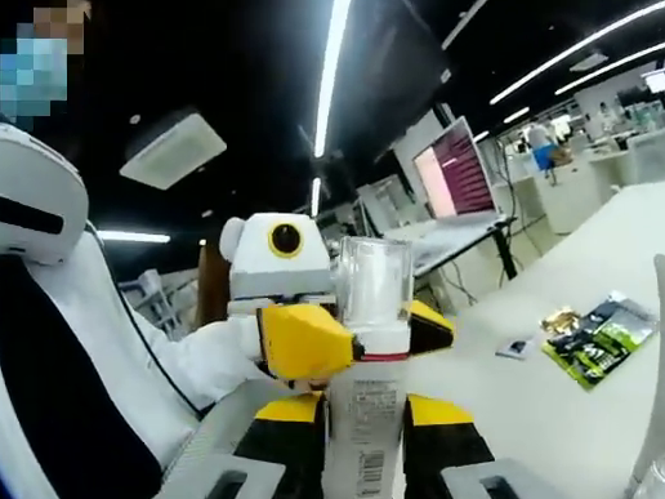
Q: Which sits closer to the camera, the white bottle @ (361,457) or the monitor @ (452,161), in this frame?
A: white bottle
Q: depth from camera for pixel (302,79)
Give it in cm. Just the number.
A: 237.8
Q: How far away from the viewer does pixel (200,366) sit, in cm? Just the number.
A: 23.7
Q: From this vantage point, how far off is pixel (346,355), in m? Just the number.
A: 0.072
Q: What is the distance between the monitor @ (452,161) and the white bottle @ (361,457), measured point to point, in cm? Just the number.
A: 69.5
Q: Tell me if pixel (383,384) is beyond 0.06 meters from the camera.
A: Yes.
